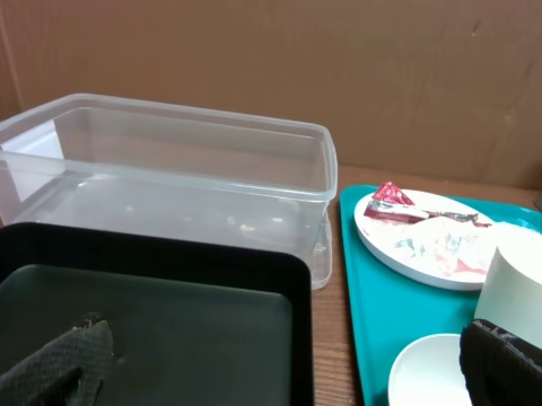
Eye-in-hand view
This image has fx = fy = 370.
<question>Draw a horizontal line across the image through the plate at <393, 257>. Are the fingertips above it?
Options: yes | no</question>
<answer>no</answer>
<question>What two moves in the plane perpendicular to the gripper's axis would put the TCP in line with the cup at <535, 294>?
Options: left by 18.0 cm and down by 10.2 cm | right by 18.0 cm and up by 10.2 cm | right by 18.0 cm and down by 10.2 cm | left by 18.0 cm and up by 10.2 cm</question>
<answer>right by 18.0 cm and down by 10.2 cm</answer>
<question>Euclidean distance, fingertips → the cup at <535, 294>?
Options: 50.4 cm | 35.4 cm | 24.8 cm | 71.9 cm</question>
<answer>24.8 cm</answer>
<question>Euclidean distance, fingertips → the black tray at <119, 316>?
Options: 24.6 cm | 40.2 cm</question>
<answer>24.6 cm</answer>
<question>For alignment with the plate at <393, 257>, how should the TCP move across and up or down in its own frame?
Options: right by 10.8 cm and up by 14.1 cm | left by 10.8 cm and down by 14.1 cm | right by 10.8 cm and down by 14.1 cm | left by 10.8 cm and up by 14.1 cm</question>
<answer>right by 10.8 cm and down by 14.1 cm</answer>
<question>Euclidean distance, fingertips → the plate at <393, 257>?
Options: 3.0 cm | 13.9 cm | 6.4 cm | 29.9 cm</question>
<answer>29.9 cm</answer>
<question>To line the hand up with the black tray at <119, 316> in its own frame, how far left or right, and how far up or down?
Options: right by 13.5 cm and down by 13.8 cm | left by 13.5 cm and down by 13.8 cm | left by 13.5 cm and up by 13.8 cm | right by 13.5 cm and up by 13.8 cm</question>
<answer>left by 13.5 cm and down by 13.8 cm</answer>
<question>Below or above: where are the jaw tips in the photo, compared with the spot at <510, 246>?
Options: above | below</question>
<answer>below</answer>
